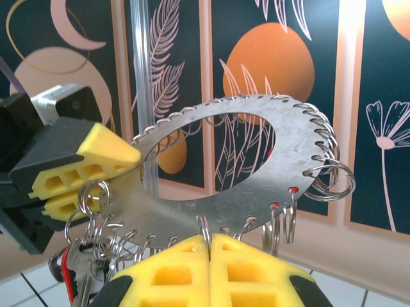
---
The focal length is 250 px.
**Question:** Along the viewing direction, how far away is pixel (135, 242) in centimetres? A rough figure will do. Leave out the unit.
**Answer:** 11

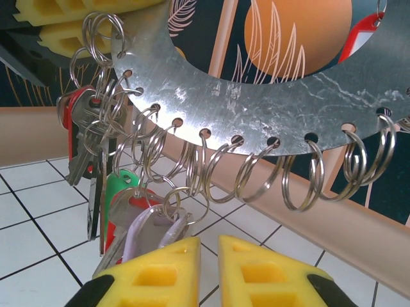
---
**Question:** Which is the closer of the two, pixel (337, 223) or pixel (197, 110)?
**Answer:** pixel (197, 110)

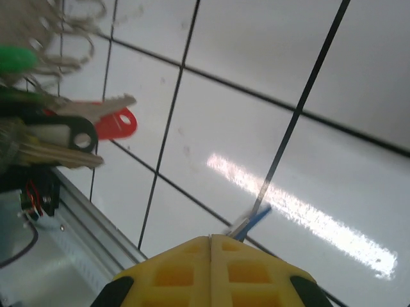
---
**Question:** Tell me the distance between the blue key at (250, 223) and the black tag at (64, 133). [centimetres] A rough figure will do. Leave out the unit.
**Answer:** 14

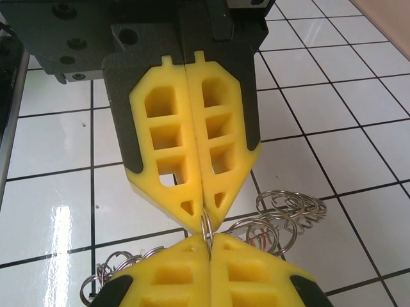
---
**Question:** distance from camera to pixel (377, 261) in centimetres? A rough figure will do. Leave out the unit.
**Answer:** 29

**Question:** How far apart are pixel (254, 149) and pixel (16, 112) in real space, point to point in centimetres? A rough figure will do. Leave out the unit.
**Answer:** 39

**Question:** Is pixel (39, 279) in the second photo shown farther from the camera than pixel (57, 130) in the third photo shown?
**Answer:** yes

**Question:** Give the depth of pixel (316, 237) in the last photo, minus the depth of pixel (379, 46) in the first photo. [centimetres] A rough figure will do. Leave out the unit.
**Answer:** -15

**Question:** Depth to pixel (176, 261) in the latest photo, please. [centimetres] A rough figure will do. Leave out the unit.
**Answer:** 7

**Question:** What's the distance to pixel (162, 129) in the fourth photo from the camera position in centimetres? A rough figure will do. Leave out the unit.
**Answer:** 9

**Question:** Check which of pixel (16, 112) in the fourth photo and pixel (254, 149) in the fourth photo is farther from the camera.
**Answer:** pixel (16, 112) in the fourth photo

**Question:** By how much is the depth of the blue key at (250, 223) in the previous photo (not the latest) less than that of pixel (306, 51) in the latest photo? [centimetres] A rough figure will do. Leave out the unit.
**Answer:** 30

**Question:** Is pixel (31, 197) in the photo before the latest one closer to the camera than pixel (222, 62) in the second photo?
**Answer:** yes

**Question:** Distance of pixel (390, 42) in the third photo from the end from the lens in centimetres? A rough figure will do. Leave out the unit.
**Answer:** 8

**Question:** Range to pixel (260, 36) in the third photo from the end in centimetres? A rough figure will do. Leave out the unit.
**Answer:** 58

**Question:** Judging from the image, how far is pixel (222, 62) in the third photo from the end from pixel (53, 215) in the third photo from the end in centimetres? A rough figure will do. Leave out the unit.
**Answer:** 51

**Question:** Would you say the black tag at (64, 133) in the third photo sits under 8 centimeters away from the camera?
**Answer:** no

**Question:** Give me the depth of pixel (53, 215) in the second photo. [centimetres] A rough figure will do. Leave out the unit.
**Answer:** 45

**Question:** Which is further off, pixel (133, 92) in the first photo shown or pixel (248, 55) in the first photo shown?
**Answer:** pixel (133, 92) in the first photo shown

